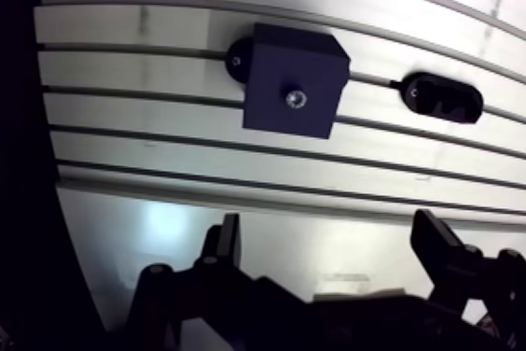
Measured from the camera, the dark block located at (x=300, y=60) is 10.2 in away.
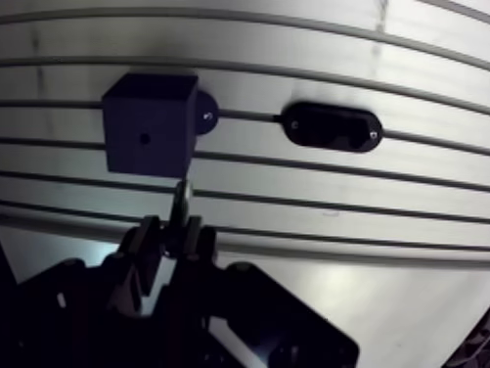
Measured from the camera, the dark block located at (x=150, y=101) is 11.6 in away.
